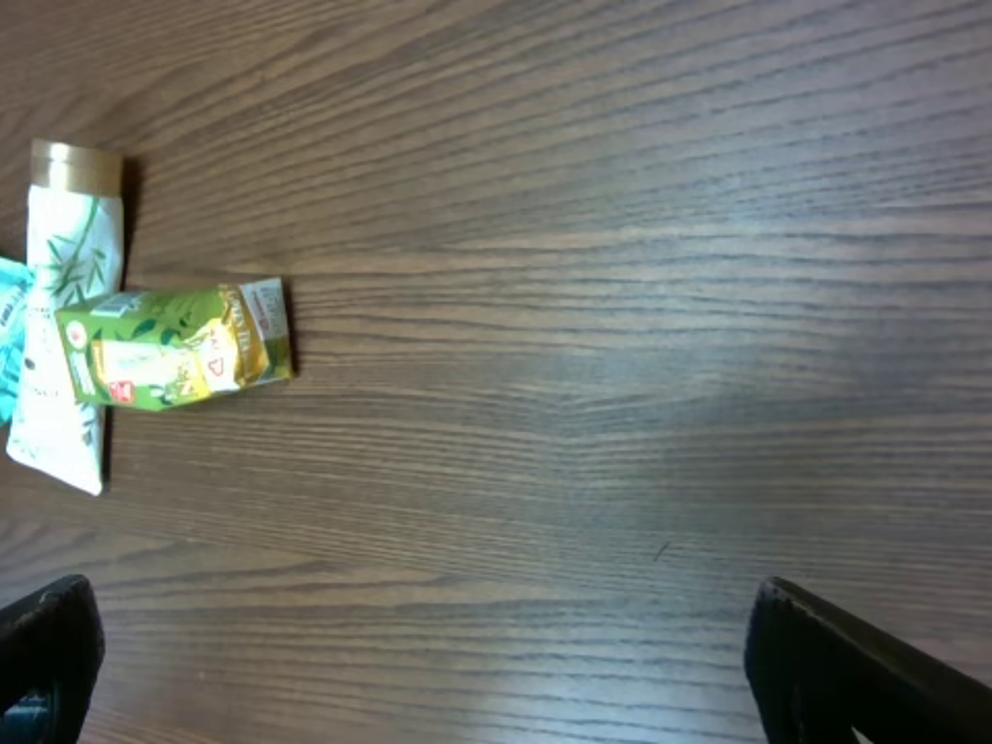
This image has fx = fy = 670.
- end effector to the green tea packet seen at (166, 350) axial (mm): 243
- side shift to align with the green tea packet seen at (166, 350) (mm; positive means right): -131
